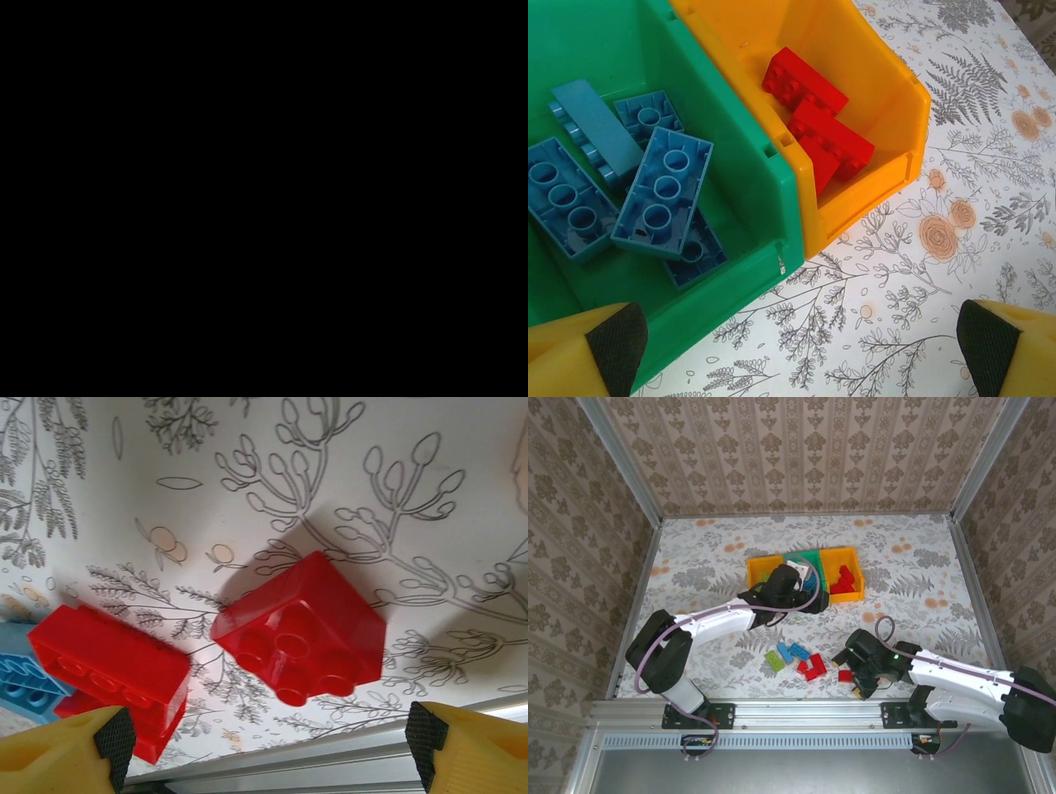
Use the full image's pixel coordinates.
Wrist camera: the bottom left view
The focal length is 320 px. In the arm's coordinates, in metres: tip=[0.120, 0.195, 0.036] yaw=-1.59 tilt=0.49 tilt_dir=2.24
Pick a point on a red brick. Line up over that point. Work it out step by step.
Red brick: pixel (301, 633)
Where the gripper would land: (277, 700)
Error right in the picture ~ 0.005 m
Error up in the picture ~ 0.033 m
Picture right, in the arm's axes = (cos(yaw), sin(yaw)) = (cos(-1.59), sin(-1.59)) = (-0.019, -1.000)
Picture up, in the arm's axes = (-sin(yaw), cos(yaw)) = (1.000, -0.019)
Move = error right * picture right + error up * picture up = 0.005 * (-0.019, -1.000) + 0.033 * (1.000, -0.019) = (0.033, -0.006) m
Target = tip + move = (0.120, 0.195) + (0.033, -0.006) = (0.153, 0.189) m
Length of the move = sqrt(0.033**2 + (-0.006)**2) = 0.034 m
Already lined up (within 0.02 m)? 0.034 >= 0.02, so no
